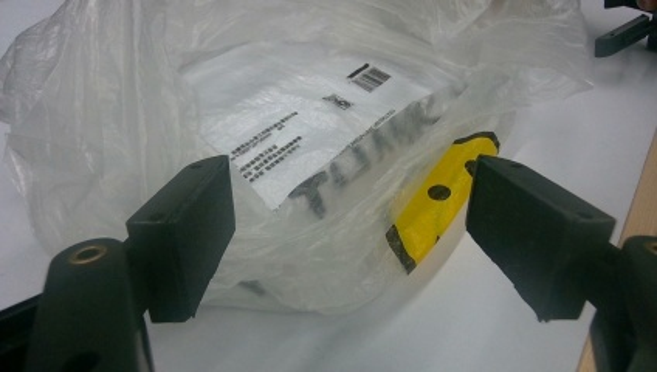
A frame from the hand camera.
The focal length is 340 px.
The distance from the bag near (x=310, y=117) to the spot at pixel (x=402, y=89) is 90 mm.
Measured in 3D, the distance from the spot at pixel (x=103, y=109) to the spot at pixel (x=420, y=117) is 154 mm.
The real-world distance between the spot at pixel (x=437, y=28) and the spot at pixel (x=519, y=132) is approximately 103 mm.
